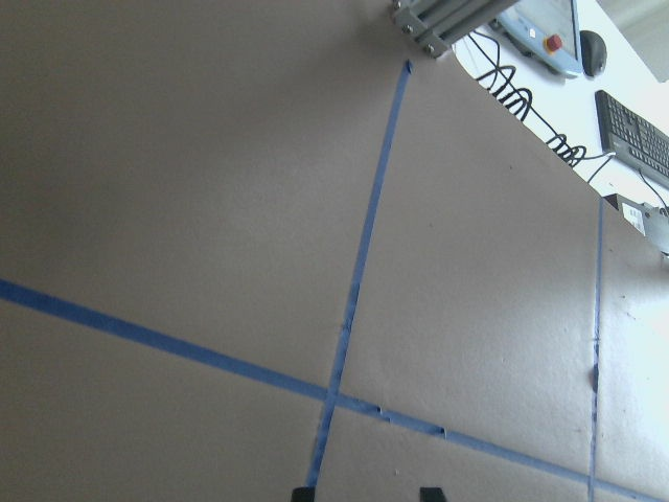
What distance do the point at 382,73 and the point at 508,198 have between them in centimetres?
21.5

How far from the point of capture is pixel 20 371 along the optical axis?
252 millimetres

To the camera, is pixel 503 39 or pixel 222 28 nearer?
pixel 222 28

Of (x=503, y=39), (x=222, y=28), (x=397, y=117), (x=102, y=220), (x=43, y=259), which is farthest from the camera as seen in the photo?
(x=503, y=39)

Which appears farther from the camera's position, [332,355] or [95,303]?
[332,355]

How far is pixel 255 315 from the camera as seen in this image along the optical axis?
1.117 ft

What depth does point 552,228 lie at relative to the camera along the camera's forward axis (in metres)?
0.62

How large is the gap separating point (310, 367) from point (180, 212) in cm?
14.5

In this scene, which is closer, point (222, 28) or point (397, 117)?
point (222, 28)

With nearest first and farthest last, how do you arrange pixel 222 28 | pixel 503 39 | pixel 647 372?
1. pixel 222 28
2. pixel 647 372
3. pixel 503 39

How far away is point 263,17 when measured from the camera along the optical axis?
15.67 inches

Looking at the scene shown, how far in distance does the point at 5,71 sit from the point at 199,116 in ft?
0.38

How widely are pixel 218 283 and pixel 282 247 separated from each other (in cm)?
6.0

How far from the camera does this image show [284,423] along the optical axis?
341 mm

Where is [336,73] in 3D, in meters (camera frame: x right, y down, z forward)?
(0.001, -0.161, 0.436)

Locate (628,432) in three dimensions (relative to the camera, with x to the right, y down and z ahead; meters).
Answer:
(0.394, 0.239, 0.649)

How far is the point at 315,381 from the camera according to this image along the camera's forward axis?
361 mm

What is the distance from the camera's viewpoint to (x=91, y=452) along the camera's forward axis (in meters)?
0.27

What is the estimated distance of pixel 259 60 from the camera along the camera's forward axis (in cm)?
38.7

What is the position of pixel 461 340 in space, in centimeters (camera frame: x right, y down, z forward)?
(12.3, 8.4, 47.2)

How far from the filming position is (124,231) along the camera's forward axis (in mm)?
296

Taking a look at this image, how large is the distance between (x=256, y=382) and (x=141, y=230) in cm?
12.6

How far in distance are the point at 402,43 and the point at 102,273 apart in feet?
1.24
